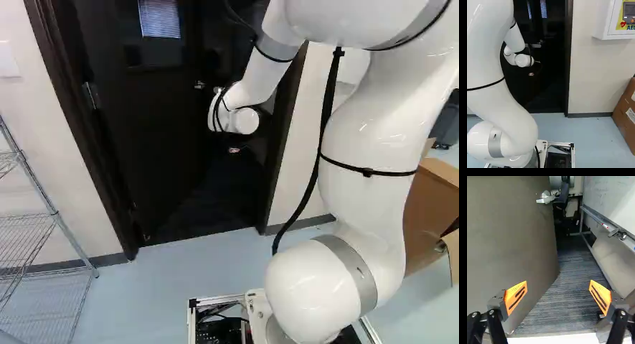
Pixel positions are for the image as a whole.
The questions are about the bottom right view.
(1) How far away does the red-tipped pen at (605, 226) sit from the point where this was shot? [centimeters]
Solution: about 92.9 centimeters
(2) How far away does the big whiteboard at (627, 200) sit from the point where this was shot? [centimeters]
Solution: about 67.2 centimeters
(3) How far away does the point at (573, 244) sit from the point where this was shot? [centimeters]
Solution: about 193.2 centimeters
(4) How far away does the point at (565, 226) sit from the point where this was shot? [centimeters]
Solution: about 266.0 centimeters
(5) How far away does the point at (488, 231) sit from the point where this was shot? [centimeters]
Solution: about 45.5 centimeters
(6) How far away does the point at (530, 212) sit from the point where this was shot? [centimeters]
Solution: about 62.3 centimeters
